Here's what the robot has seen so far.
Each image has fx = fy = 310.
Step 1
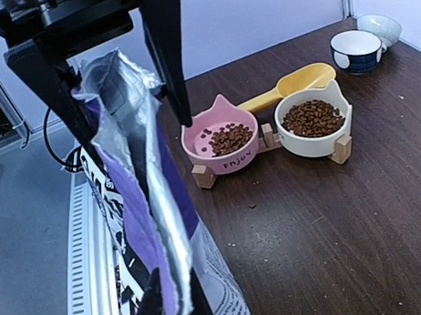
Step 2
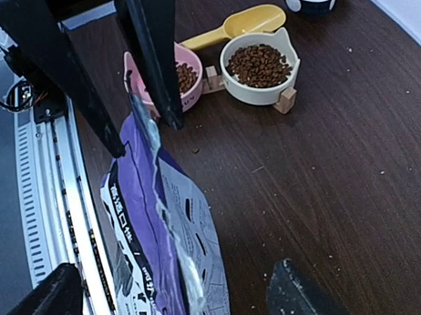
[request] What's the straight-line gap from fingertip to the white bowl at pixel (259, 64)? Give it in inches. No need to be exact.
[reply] Approximately 17 inches
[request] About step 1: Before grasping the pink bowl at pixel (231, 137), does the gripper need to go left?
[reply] No
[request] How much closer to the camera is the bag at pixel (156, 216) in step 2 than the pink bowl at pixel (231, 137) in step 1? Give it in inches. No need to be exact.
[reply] 14 inches
